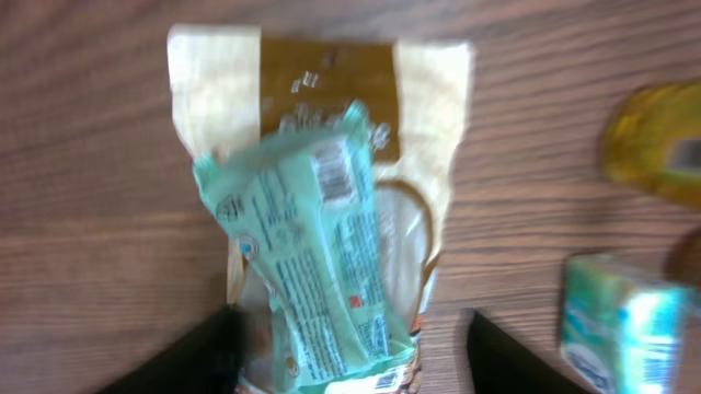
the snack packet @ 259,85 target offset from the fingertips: Left 4.6 centimetres, up 4.4 centimetres, forward 11.4 centimetres
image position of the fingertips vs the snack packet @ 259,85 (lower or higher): Lower
